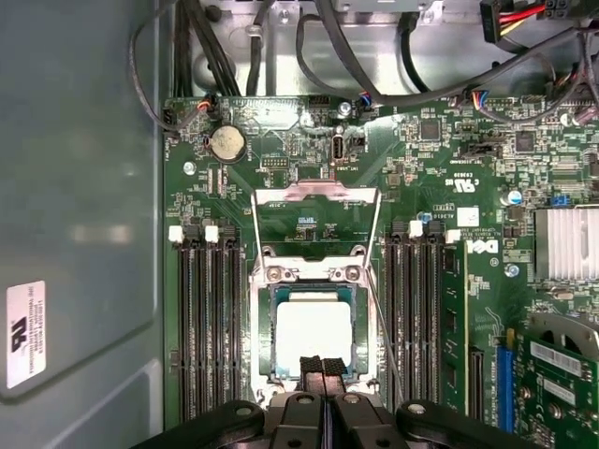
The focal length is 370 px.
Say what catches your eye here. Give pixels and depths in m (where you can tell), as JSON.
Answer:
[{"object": "thin wire lever", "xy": [384, 327]}, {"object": "round coin battery", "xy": [224, 141], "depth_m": 0.219}, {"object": "cpu cover", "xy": [316, 194], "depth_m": 0.223}]

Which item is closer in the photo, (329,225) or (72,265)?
(72,265)

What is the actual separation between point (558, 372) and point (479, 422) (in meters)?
0.108

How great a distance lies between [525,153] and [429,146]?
60 mm

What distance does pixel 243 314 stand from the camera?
223mm

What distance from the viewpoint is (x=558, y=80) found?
0.222 meters

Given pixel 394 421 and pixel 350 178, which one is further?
pixel 350 178

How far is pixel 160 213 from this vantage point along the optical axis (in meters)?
0.223

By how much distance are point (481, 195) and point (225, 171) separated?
0.157 meters

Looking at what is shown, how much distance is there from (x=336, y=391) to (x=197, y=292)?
12.1 cm

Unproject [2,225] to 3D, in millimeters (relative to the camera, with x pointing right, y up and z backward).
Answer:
(-86, 1, -106)

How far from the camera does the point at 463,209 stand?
224mm

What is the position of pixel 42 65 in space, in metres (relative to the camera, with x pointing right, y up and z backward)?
(-0.086, 0.055, -0.123)

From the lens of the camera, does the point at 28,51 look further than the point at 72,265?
No

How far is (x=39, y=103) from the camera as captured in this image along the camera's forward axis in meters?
0.121

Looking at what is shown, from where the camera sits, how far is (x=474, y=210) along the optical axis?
0.224 meters

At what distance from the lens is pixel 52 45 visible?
0.128 metres

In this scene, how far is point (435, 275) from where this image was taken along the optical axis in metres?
0.219
